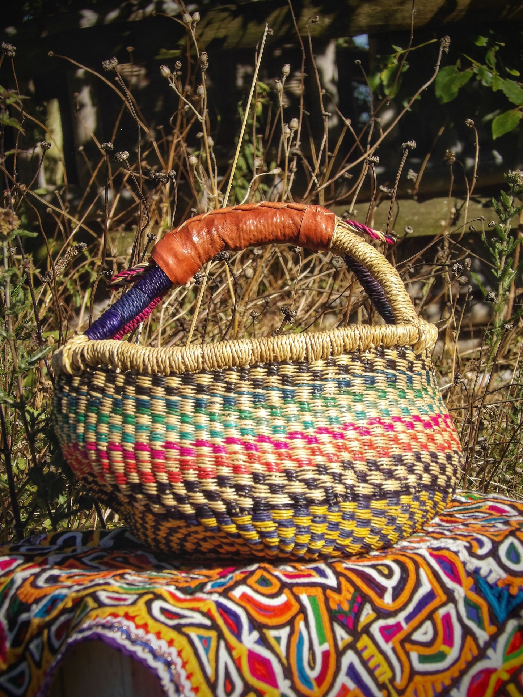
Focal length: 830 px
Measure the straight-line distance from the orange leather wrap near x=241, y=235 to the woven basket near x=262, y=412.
15.0 centimeters

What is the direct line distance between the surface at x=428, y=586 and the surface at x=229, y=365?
20.1 centimeters

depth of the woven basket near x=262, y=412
55.4 centimeters

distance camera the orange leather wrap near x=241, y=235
62.8 centimeters

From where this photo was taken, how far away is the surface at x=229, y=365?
55.6 centimeters

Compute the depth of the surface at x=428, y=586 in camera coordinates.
55.8 centimeters

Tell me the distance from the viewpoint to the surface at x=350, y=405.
56.4 centimeters

